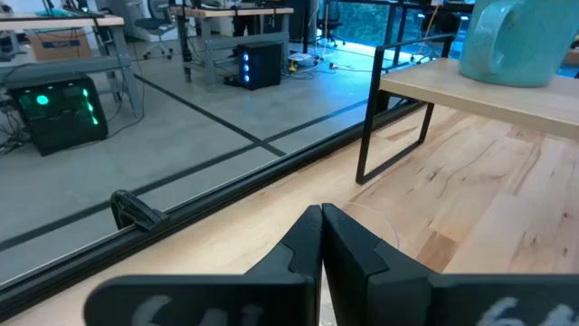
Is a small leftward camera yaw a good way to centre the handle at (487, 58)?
no
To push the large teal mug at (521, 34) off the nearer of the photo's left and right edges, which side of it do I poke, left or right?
left
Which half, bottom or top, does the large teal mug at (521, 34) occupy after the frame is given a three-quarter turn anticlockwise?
bottom
